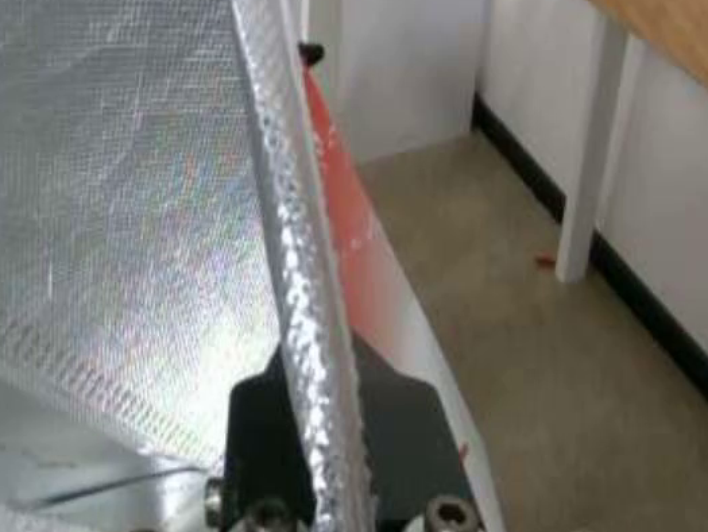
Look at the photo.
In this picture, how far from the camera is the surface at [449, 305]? 127.6 centimeters
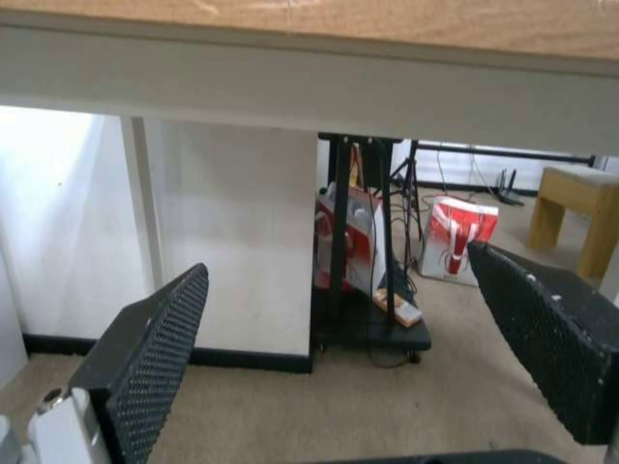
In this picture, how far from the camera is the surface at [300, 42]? 15.8 centimeters
